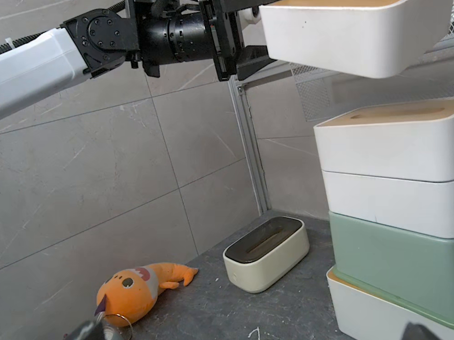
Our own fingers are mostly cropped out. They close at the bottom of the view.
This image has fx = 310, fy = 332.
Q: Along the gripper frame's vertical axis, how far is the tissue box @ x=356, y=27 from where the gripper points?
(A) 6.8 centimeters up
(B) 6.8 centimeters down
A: (A)
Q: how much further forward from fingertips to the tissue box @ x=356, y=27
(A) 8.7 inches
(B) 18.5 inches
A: (A)
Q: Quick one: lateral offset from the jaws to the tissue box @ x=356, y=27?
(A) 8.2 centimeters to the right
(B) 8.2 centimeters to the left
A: (A)
